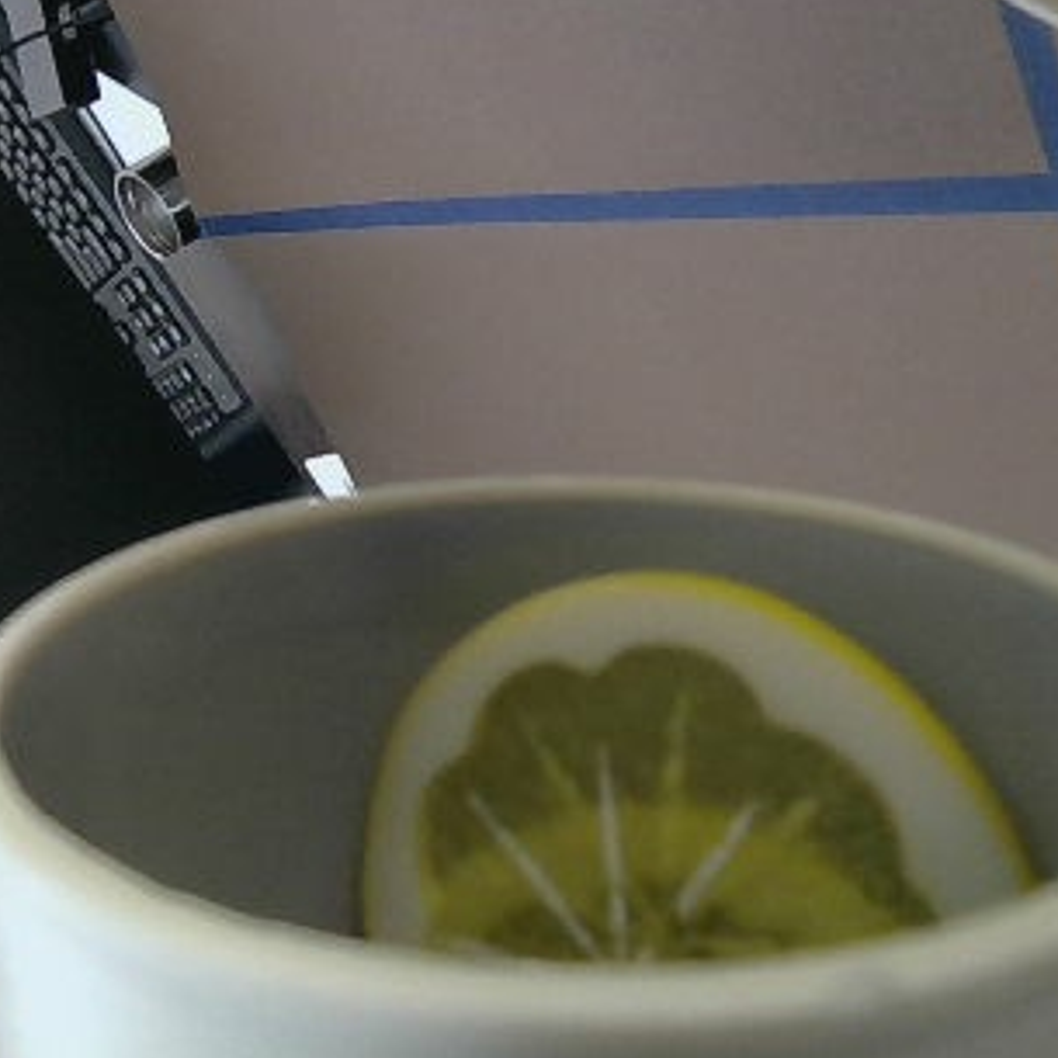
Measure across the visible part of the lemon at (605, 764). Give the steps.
Real span ~ 5.1 cm
Endpoints: (383, 764), (973, 764)
Span in pixels = 973 - 383 = 590 px
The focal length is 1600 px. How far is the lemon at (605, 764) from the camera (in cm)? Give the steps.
Distance = focal length * real span / span in pixels = 1600 * 5.1 / 590 = 13.8 cm
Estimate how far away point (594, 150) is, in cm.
47.7
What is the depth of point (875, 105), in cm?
38.9
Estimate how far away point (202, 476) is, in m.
0.760
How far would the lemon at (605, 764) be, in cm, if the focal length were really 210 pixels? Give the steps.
Distance = focal length * real span / span in pixels = 210 * 5.1 / 590 = 1.8 cm
